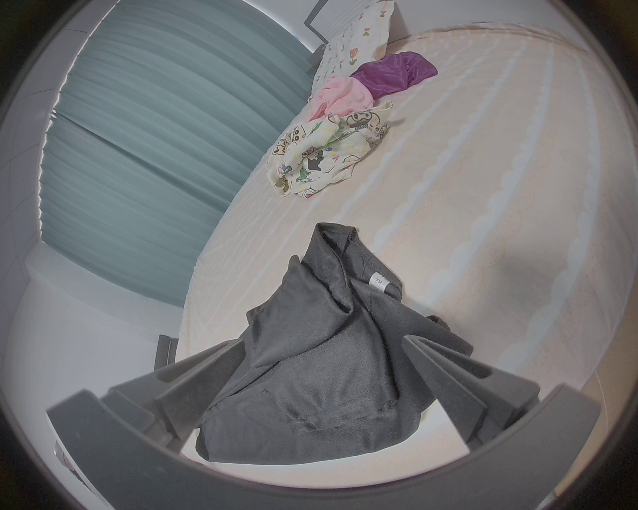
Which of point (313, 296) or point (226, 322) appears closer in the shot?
point (313, 296)

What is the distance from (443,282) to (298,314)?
14.8 centimetres

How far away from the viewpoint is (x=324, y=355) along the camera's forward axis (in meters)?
0.145

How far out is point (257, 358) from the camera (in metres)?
0.197

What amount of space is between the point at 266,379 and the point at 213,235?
4.182ft

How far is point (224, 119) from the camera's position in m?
1.063

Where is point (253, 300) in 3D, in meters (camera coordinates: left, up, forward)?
(0.124, -0.086, 0.312)

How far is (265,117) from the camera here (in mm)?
1176

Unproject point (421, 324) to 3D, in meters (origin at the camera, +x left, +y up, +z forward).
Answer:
(-0.071, -0.047, 0.103)

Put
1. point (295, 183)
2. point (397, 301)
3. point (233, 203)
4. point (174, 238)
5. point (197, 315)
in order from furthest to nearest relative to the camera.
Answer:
1. point (174, 238)
2. point (233, 203)
3. point (197, 315)
4. point (295, 183)
5. point (397, 301)

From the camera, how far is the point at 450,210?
0.130 metres

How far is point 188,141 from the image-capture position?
1054 millimetres

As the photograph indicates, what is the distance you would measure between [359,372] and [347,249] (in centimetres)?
12.5

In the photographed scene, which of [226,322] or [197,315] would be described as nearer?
[226,322]

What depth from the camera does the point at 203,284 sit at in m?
0.738

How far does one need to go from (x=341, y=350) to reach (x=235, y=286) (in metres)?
0.361

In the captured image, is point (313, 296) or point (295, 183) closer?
point (313, 296)

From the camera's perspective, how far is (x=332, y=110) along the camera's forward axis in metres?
0.306

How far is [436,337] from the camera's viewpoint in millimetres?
92

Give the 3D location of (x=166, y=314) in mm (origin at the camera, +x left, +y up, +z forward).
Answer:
(2091, -811, 1810)

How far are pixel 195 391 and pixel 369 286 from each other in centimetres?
14.3

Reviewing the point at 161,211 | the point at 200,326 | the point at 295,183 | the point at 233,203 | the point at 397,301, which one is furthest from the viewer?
the point at 161,211

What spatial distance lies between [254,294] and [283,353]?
6.84 inches
